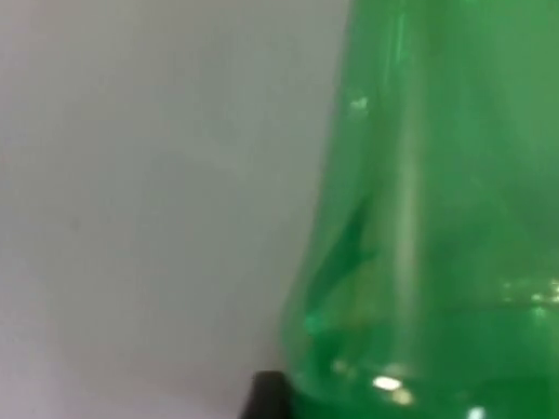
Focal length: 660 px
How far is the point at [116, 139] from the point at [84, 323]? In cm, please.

3.4

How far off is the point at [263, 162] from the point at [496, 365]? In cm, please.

6.3

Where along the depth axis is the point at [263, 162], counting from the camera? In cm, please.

12.1

